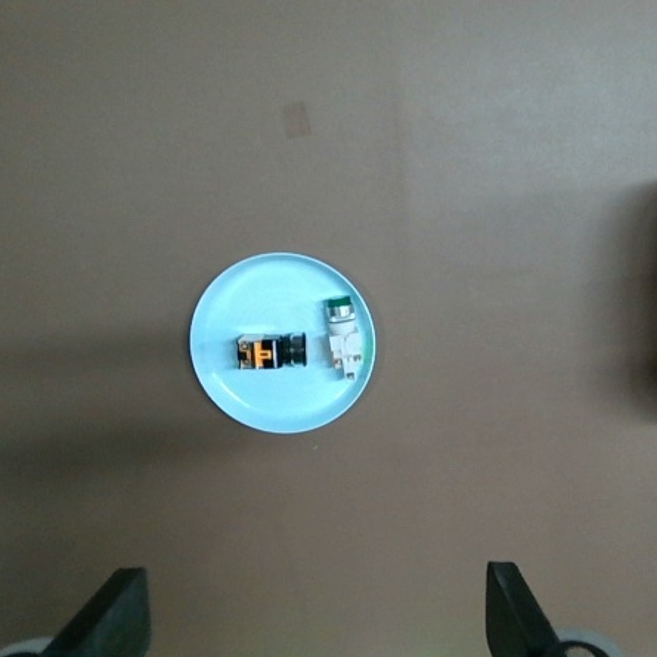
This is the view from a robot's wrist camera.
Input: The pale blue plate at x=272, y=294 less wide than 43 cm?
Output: Yes.
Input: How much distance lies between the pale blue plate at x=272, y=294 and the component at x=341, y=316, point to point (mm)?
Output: 75 mm.
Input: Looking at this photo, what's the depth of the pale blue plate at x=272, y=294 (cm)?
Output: 57.2 cm.
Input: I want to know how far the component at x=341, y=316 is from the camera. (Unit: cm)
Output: 55.6 cm.
